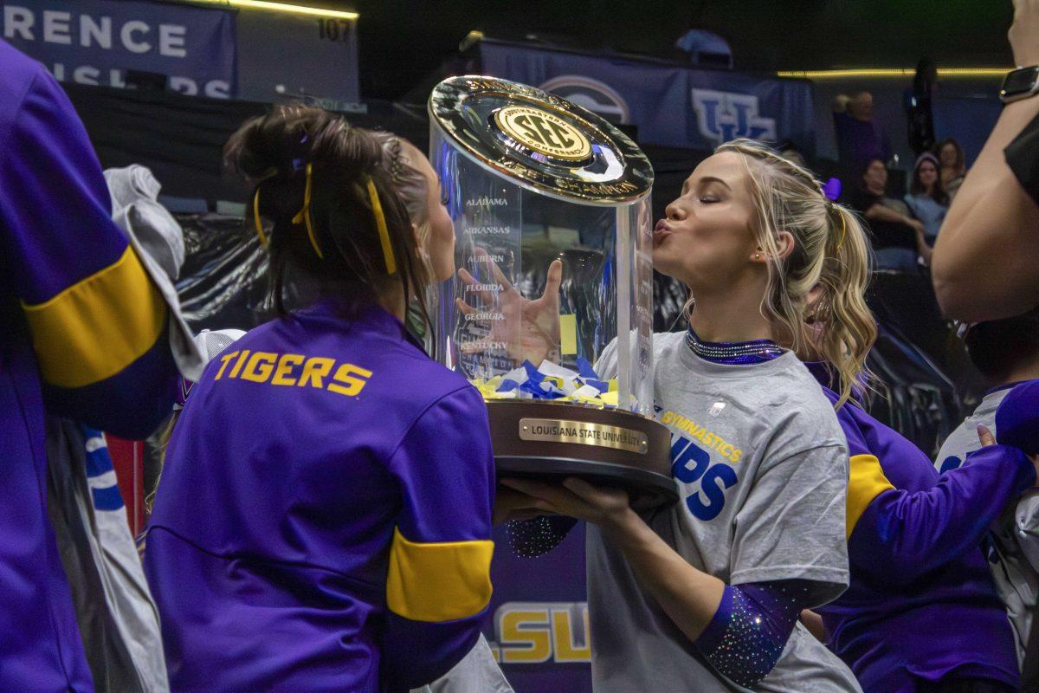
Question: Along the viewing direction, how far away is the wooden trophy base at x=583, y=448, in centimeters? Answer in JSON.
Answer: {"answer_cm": 195.9}

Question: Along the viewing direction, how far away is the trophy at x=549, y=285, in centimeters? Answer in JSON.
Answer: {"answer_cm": 221.5}

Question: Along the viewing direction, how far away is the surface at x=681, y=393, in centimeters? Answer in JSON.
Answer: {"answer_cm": 217.5}

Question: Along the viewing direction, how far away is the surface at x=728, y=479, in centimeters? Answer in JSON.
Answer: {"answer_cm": 207.0}

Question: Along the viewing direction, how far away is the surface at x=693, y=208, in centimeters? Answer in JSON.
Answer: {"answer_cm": 227.5}

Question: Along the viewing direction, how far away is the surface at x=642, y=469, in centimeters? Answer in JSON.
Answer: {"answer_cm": 199.8}

